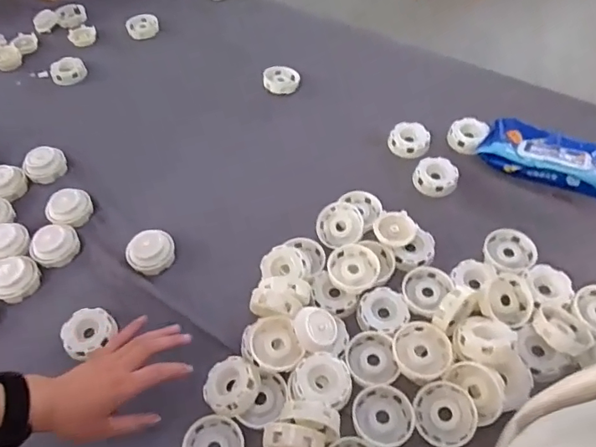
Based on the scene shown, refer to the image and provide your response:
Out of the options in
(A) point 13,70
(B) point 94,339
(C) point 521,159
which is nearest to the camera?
(B) point 94,339

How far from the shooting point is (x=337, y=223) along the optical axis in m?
0.64

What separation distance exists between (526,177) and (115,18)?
0.86 m

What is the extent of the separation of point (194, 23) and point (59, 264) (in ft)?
1.76

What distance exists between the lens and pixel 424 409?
20.14 inches

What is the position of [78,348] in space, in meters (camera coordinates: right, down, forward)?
(-0.255, 0.146, 0.559)

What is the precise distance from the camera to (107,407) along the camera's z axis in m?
0.46

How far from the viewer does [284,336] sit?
54.5 cm

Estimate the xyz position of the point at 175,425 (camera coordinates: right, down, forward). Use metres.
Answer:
(-0.141, 0.232, 0.555)

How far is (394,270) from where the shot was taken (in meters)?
0.61

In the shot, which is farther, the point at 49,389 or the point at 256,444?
the point at 256,444

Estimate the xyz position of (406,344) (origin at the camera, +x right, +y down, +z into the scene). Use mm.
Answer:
(120, 135, 544)

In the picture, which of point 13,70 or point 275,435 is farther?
point 13,70

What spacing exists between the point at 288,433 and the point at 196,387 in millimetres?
141

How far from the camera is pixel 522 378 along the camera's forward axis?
51.3 centimetres

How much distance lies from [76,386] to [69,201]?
308mm

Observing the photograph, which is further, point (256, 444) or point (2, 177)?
point (2, 177)

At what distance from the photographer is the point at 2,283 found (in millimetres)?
606

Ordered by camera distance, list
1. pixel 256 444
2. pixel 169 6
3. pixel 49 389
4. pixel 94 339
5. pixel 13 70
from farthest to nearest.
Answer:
pixel 169 6
pixel 13 70
pixel 94 339
pixel 256 444
pixel 49 389

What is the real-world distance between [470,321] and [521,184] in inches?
9.82

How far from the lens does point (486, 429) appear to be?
1.589 ft

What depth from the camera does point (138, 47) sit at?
3.045 feet

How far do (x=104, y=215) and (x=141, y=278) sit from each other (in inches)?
4.83
